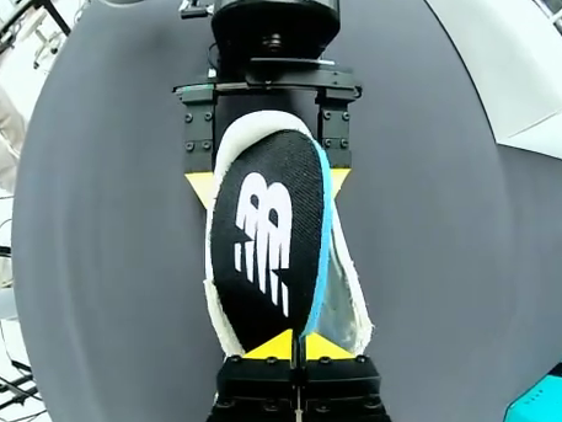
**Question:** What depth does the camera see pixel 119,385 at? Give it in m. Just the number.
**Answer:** 0.182

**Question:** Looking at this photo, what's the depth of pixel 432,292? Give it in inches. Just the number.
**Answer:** 8.5

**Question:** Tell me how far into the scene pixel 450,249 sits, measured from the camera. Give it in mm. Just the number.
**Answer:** 223

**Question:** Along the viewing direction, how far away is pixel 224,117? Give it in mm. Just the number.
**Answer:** 238

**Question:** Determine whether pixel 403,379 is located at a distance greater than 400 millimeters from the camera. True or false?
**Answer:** False.

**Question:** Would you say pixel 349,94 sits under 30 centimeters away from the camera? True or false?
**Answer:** True.

